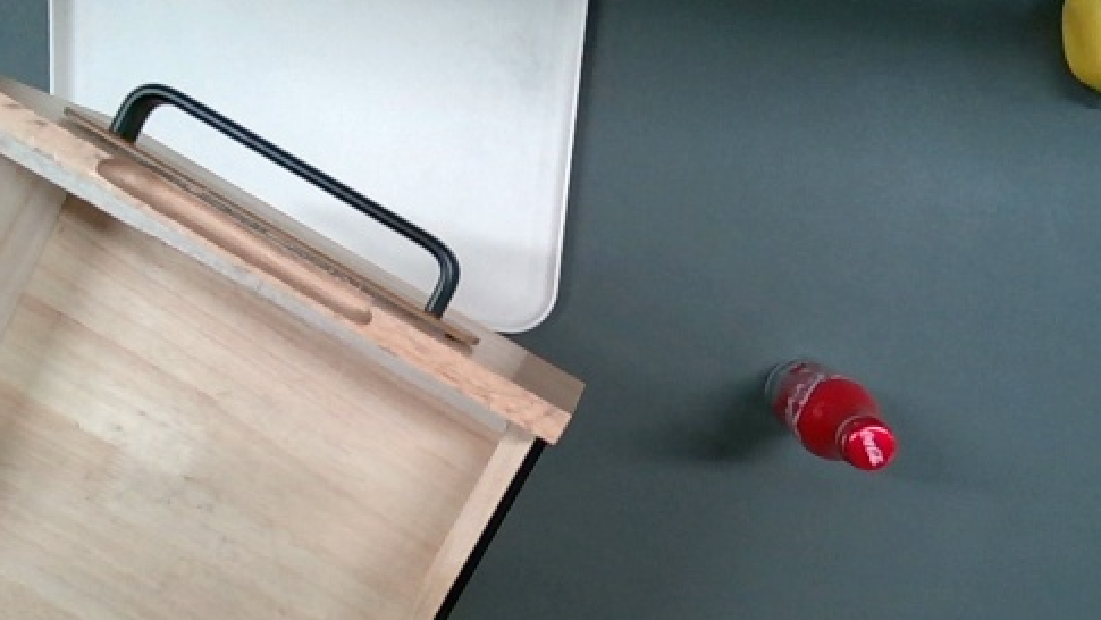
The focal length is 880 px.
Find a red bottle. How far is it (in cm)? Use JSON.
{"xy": [825, 407], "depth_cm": 50.7}
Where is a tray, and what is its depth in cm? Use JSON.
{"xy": [407, 57], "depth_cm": 60.8}
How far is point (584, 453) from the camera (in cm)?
64.8
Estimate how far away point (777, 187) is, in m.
0.60
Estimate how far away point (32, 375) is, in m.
0.43
